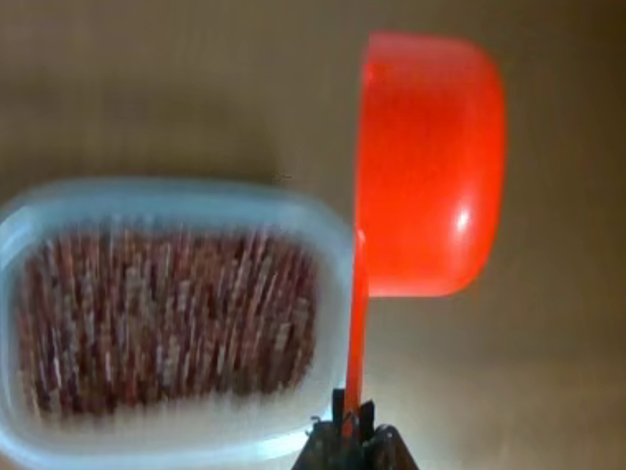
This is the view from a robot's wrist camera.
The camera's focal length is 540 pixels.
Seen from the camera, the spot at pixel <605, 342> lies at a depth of 394mm.
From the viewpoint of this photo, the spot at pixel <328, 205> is 323mm away.
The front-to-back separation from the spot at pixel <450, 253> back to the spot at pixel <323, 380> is 165mm.
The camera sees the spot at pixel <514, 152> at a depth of 360mm.
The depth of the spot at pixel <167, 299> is 251mm.
